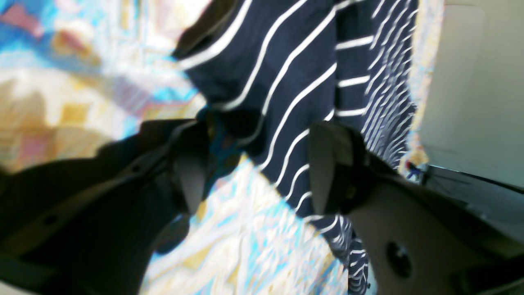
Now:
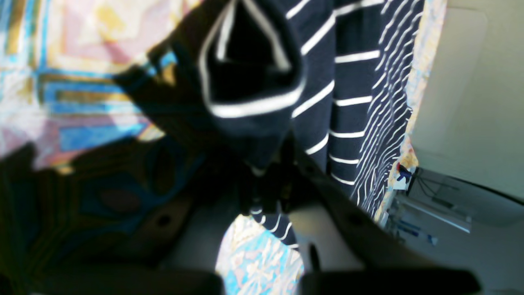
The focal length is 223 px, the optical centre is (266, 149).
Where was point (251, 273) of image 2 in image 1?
[270, 240]
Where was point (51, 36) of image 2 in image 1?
[150, 21]
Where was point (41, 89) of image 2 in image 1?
[144, 57]
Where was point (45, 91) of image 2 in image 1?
[146, 58]
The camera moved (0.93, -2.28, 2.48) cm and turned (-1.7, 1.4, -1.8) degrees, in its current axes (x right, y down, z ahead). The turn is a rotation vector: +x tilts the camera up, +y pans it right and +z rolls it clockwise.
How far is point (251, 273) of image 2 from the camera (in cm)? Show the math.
In image 1: (270, 240)
Lens distortion: small
With the camera's turn undone = (270, 240) rotated by (1.7, -1.4, 1.8) degrees = (262, 232)
Disparity in y = 232 - 273 = -41 px
Pixels from centre = 232 - 149 = 83 px
Depth = (focal length × move down - pixels from centre × move ahead) / disparity = (223 × (-2.28) - 83 × 2.48) / (-41) = (-508.44 - 205.84) / (-41) = -714.28 / (-41) = 17.4 cm
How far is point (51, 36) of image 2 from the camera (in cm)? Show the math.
In image 1: (150, 21)
Lens distortion: too large to triangulate
Depth by eye ≈ 5.2 cm
